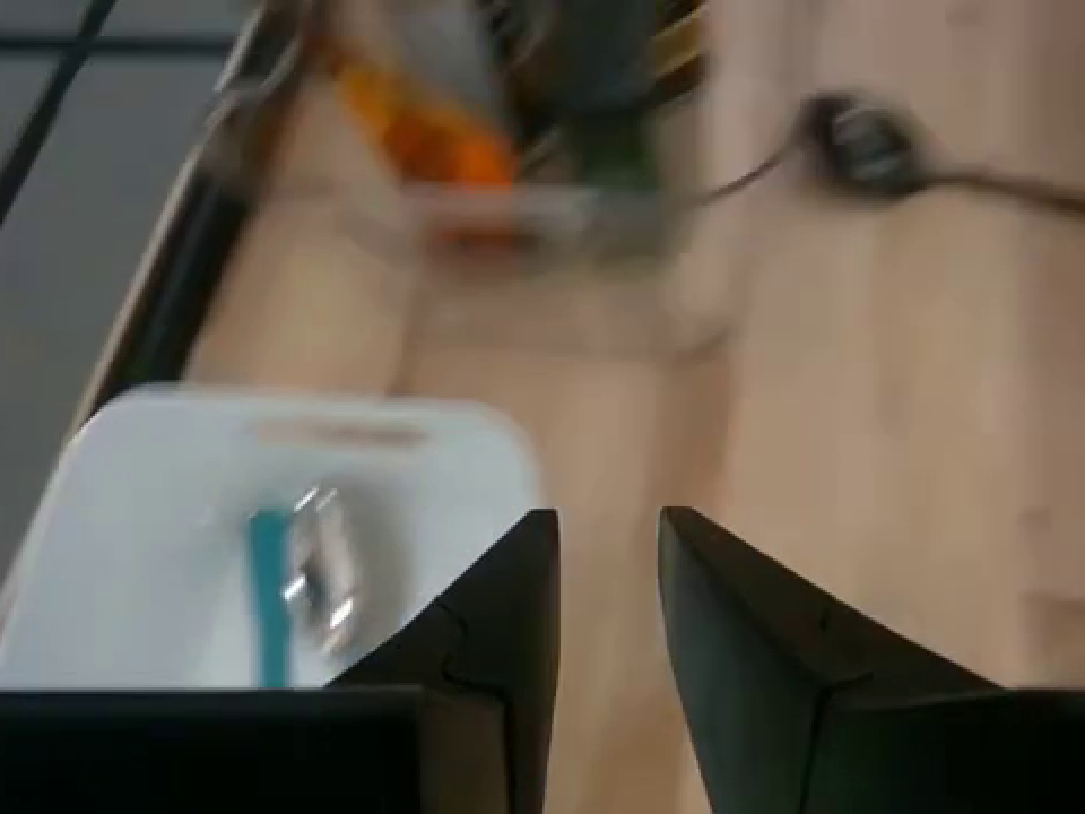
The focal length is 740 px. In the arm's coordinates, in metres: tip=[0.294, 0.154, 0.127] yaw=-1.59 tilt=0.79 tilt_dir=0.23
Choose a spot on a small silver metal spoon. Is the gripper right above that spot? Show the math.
Small silver metal spoon: pixel (324, 584)
Going straight down, the gripper lands at: (690, 642)
Error right in the image ≈ -0.125 m
Error up in the image ≈ 0.022 m
Image right, in the arm's axes = (cos(yaw), sin(yaw)) = (cos(-1.59), sin(-1.59)) = (-0.019, -1.000)
Image up, in the arm's axes = (-sin(yaw), cos(yaw)) = (1.000, -0.019)
Move = error right * image right + error up * image up = -0.125 * (-0.019, -1.000) + 0.022 * (1.000, -0.019) = (0.024, 0.125) m
New position = tip + move = (0.294, 0.154) + (0.024, 0.125) = (0.318, 0.279) m
Distance to move = sqrt(0.024^2 + 0.125^2) = 0.127 m
Lined up (within 0.02 m)? 0.127 >= 0.02, so no
